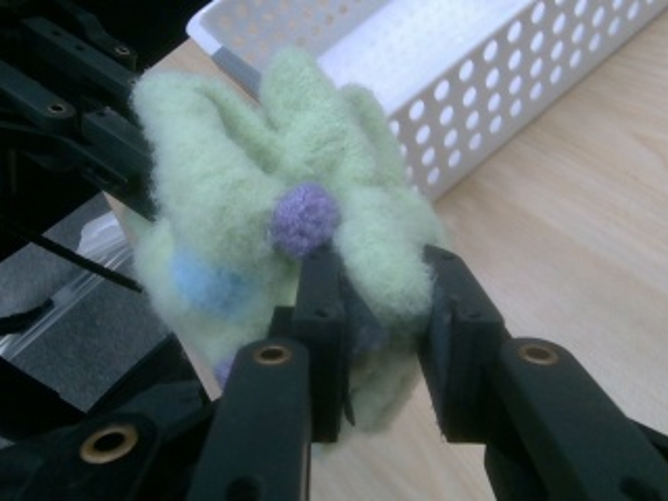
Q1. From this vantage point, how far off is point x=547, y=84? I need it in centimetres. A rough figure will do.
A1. Its depth is about 24 cm.

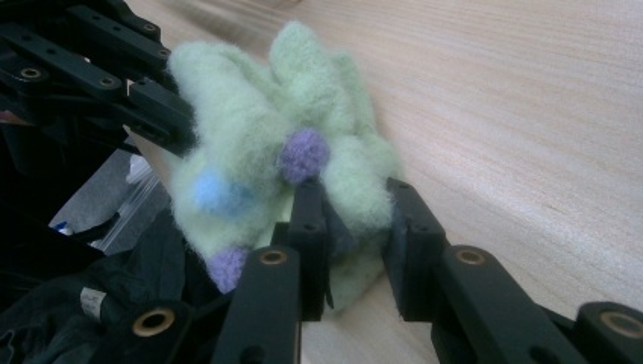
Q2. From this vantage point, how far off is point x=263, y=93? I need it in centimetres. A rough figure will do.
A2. Its depth is about 11 cm.

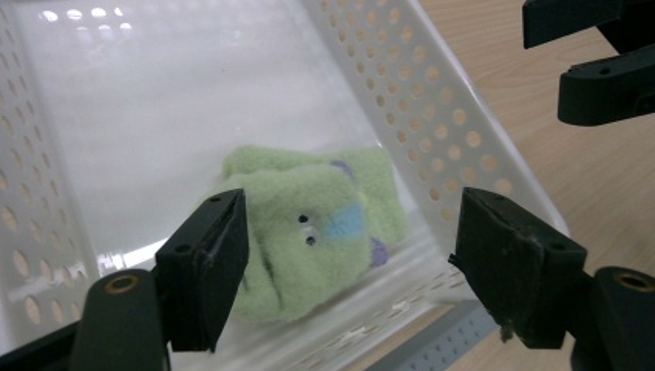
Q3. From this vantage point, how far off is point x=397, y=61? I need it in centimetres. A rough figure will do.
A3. Its depth is about 21 cm.

